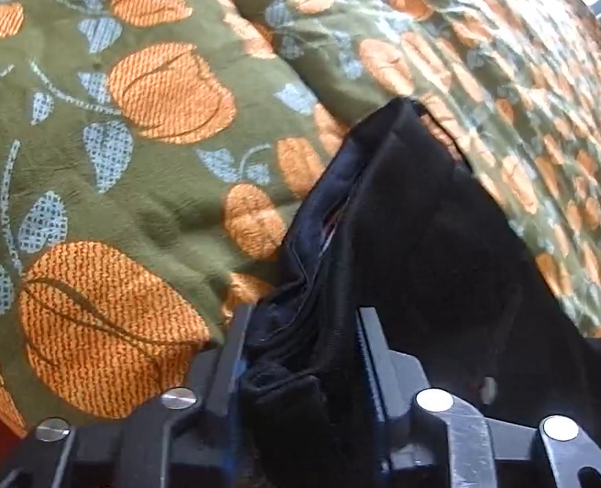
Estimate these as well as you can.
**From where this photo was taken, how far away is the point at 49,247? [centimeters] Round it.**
It's about 10 cm away.

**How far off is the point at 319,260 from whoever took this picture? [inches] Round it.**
Close to 5 in.

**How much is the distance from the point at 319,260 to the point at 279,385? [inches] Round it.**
About 2 in apart.

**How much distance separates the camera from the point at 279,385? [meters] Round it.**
About 0.10 m.

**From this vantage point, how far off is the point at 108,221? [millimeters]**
About 107 mm from the camera.

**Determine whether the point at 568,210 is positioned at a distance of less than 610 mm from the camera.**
yes

